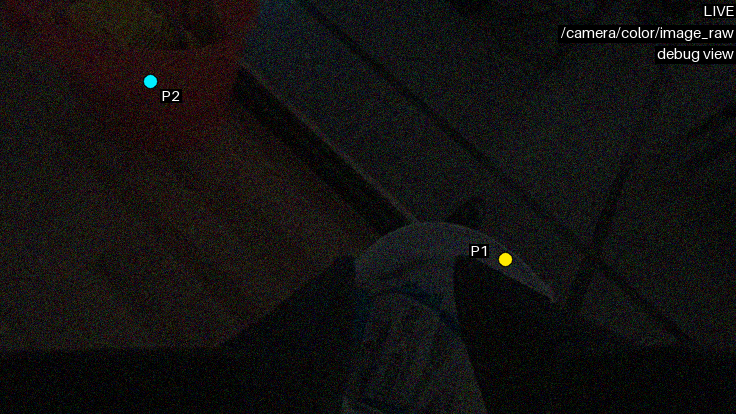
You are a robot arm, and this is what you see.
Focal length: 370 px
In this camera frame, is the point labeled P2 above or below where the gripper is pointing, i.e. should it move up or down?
Up, in the camera frame.

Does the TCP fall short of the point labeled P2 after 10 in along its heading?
no

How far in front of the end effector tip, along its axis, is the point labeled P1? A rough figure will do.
5 in along the approach axis.

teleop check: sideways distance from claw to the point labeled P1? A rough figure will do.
About 3 in to the right.

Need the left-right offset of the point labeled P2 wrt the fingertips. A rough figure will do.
It's 6 in to the left.

